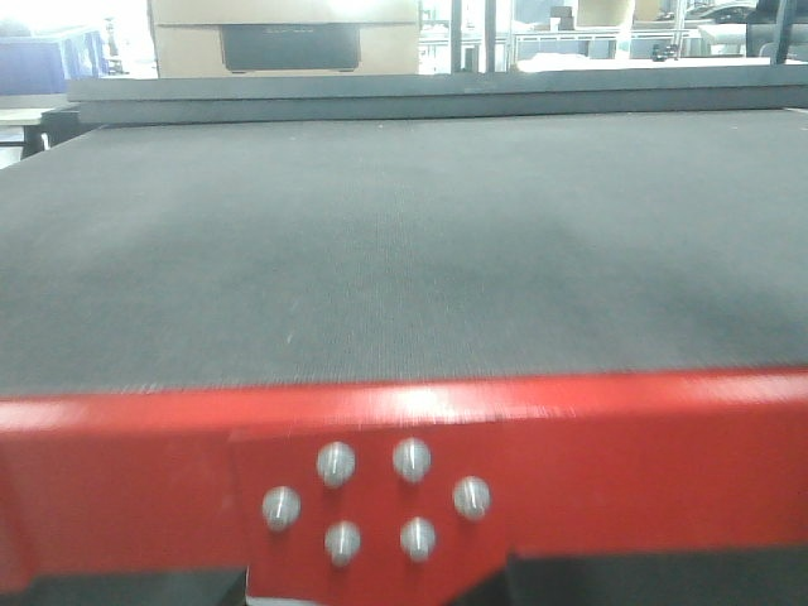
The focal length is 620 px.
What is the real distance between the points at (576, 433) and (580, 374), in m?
0.04
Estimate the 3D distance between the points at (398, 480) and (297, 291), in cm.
18.1
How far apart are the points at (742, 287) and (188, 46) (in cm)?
105.2
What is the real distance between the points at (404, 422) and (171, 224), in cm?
39.7
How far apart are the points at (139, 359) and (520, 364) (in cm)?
22.6
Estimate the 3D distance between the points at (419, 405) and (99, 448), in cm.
17.0
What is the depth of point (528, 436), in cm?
33.1
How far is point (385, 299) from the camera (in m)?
0.45
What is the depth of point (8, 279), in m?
0.49
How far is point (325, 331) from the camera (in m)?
0.40
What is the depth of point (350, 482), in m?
0.34
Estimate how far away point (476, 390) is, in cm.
33.9
